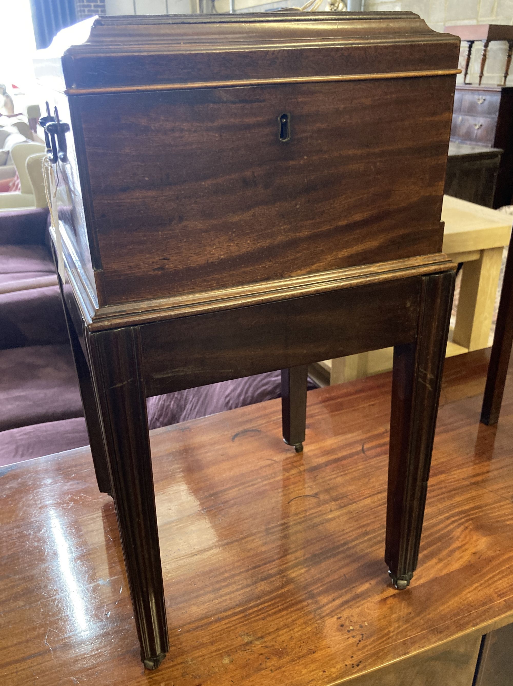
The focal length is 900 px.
the wooden stand at x=248, y=233 breadth (centimeters) = 40.3
the table leg at x=132, y=480 longest dimension (centimeters) = 35.4
the wooden stand at x=248, y=233 or the wooden moulding trim at x=264, y=83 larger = wooden stand
gripper opening for the table leg at x=132, y=480 (centimeters) = 4.3
the wooden stand at x=248, y=233 ↔ the wooden moulding trim at x=264, y=83 distance (centimeters) = 14.6
